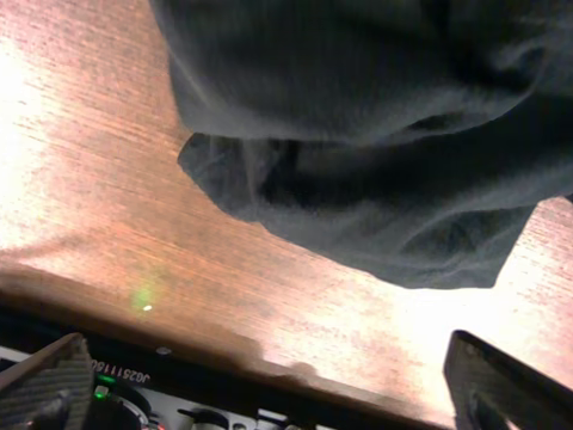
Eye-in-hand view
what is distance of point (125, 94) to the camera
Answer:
approx. 158 mm
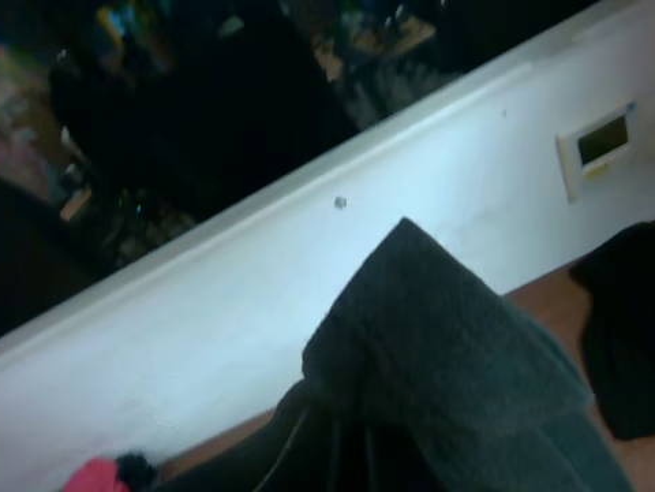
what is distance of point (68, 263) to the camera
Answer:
approx. 779 mm
